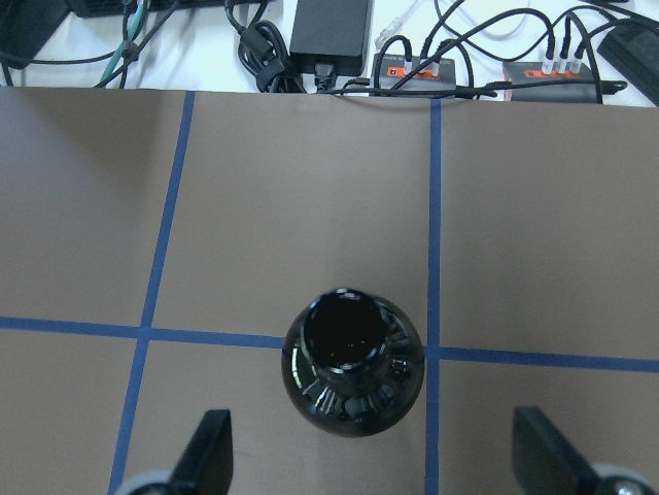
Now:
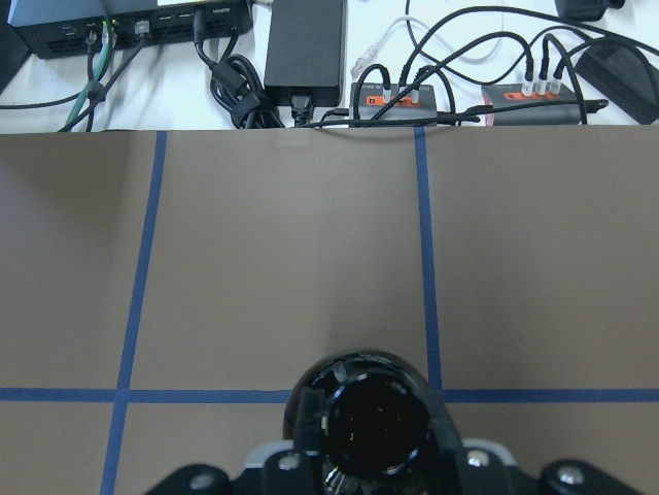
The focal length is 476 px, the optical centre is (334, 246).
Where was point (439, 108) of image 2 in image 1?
[458, 82]
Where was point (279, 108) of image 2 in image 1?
[303, 75]
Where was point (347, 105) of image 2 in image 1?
[369, 75]
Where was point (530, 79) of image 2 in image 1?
[551, 58]
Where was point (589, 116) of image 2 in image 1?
[606, 96]
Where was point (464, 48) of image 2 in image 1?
[487, 23]
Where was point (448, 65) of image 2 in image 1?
[470, 39]
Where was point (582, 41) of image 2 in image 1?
[606, 22]
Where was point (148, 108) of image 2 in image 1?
[178, 69]
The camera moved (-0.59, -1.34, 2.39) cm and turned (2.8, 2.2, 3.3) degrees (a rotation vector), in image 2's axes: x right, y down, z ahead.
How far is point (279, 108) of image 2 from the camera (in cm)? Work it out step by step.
Same point in image 1: (303, 75)
Lens distortion: small
With the camera's turn undone = (303, 75) rotated by (-2.8, -2.2, -3.3) degrees = (276, 103)
Parallax in y = 103 - 108 = -5 px, too small to triangulate
Estimated depth ~ 53.6 cm
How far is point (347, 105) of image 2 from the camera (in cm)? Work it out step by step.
Same point in image 1: (369, 75)
Lens distortion: small
With the camera's turn undone = (369, 75) rotated by (-2.8, -2.2, -3.3) degrees = (341, 100)
Parallax in x = 341 - 347 = -6 px, too small to triangulate
Estimated depth ~ 53.9 cm
